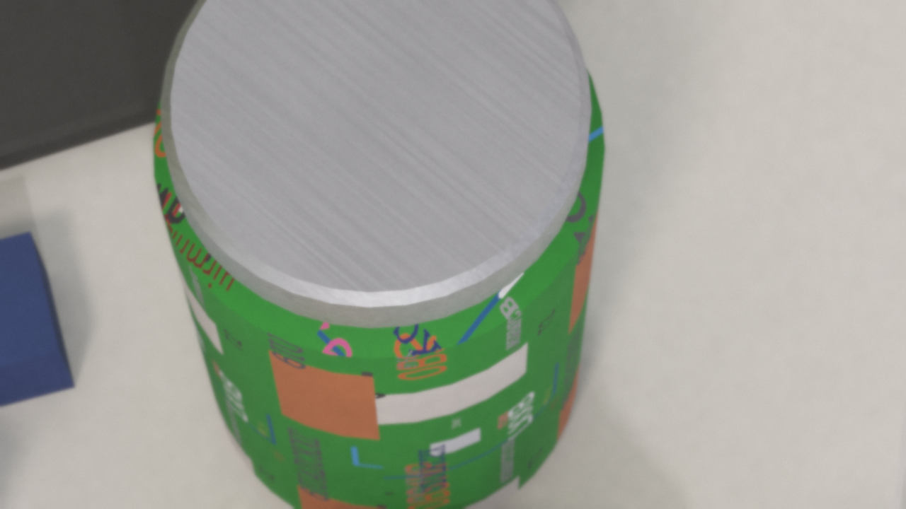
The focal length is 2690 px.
* **distance from camera to the jar at (384, 238) (centimeters):** 46.9
* **measured depth of point (11, 278) (centimeters):** 59.8
* **proximity winner point (606, 192) vs point (543, 8):** point (543, 8)
